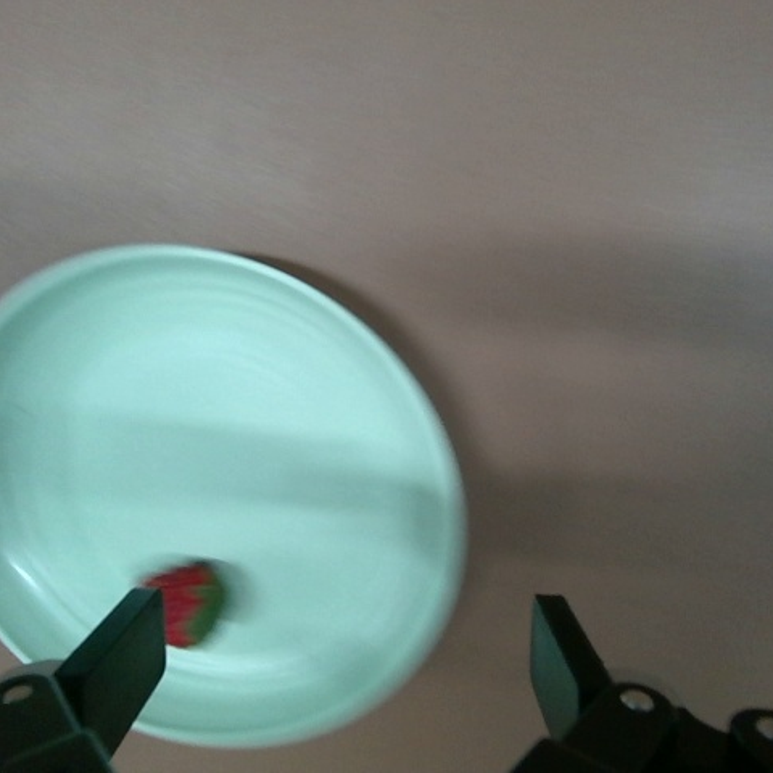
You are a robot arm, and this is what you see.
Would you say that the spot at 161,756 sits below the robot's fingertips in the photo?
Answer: Yes.
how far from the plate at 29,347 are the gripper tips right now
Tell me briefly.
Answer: Distance from the fingertips to the plate at 29,347: 16.4 cm.
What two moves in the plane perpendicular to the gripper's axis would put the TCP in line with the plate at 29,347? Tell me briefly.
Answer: Move the gripper 12.5 cm left and 7.3 cm up.
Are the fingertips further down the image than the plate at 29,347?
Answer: Yes.
